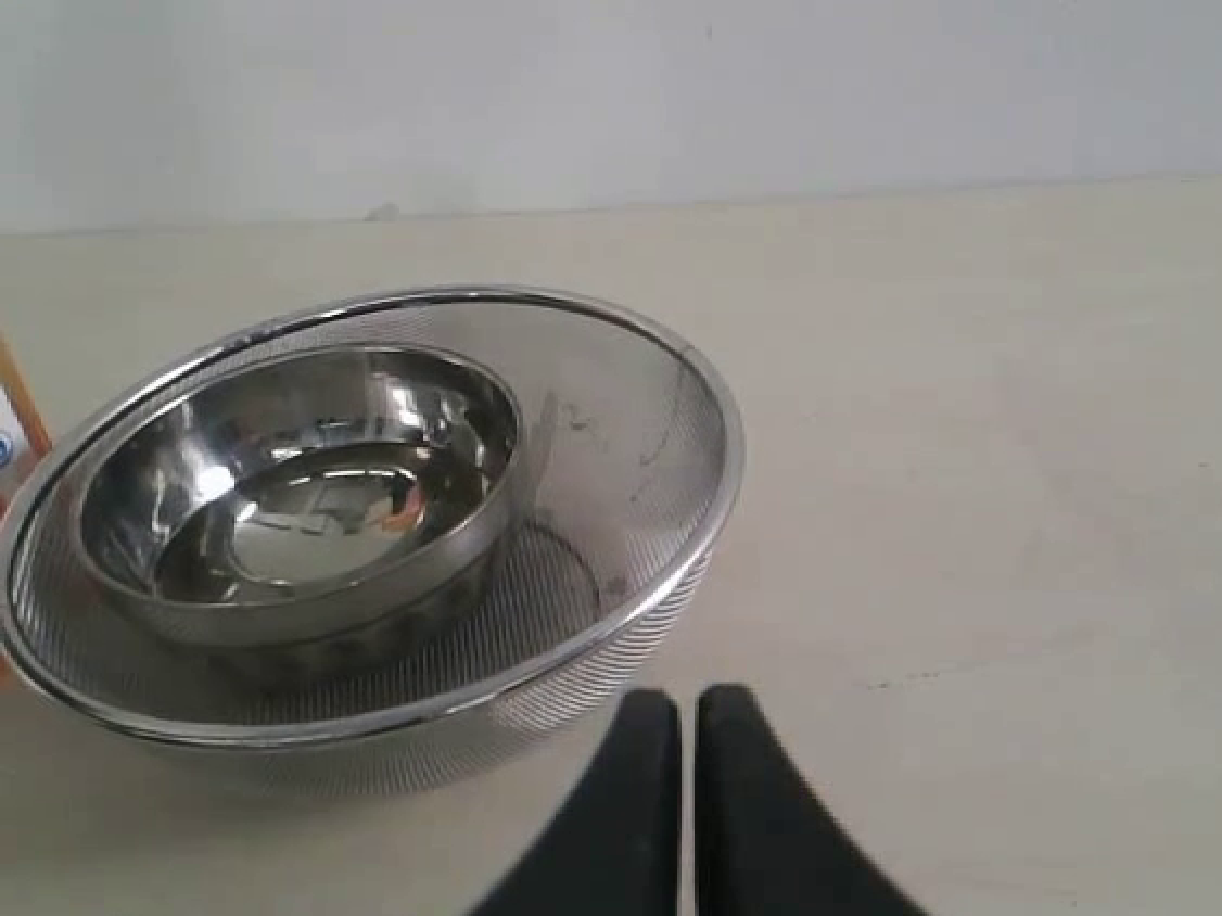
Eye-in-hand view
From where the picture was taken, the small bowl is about 14.5 in away.
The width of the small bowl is 5.2 in.
